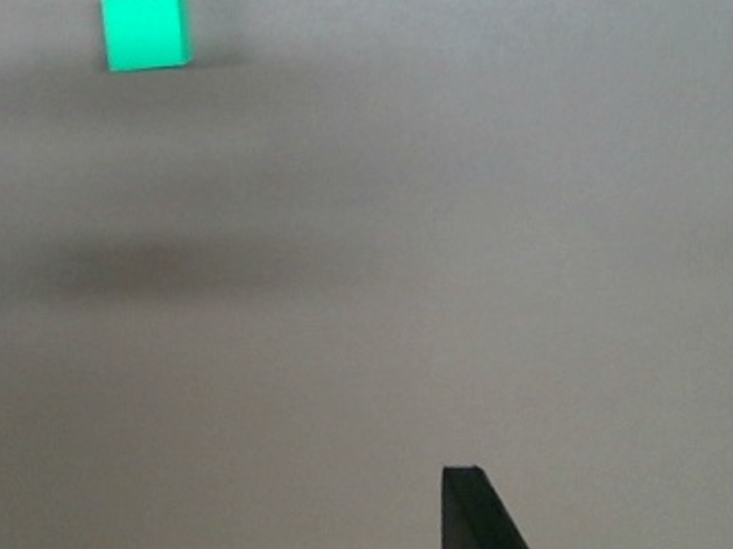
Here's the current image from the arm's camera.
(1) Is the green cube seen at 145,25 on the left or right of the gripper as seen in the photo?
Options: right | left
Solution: left
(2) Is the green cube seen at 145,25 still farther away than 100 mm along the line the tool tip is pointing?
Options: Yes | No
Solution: Yes
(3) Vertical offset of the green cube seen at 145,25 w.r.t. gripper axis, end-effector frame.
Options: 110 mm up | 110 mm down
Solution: 110 mm up
